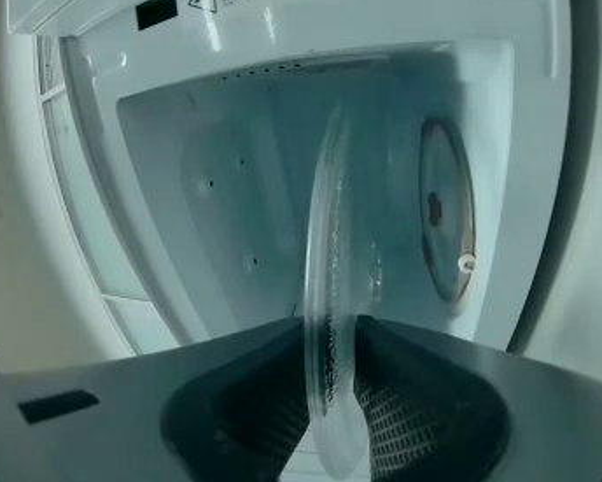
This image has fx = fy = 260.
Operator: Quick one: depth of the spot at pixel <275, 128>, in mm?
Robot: 342 mm
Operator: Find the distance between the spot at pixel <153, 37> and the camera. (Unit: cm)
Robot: 9 cm
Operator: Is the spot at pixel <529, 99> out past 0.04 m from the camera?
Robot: yes
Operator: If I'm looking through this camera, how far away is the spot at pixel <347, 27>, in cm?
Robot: 7 cm
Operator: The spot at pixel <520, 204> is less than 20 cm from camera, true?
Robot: yes
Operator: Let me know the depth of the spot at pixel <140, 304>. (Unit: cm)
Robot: 140 cm
